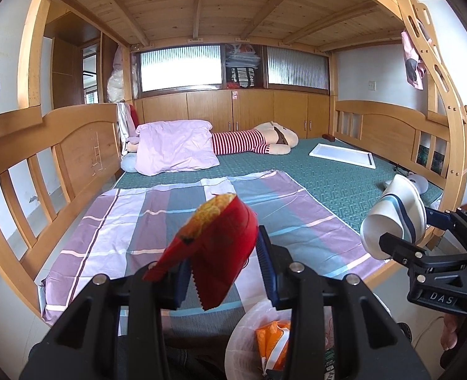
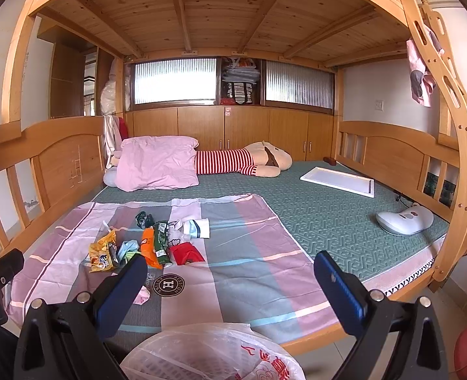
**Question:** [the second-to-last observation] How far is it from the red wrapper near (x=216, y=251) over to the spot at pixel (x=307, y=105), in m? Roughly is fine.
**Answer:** 1.9 meters

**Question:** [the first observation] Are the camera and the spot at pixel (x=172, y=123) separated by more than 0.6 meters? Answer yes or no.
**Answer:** Yes

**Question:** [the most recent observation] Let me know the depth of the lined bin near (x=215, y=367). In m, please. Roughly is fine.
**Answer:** 0.3 meters

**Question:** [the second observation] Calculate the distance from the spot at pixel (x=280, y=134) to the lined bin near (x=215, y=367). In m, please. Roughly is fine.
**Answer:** 1.7 meters

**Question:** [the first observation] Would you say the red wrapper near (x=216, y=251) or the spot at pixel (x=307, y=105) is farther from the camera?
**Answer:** The spot at pixel (x=307, y=105)

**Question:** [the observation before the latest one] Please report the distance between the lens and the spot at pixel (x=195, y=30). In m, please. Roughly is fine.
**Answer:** 1.0 meters

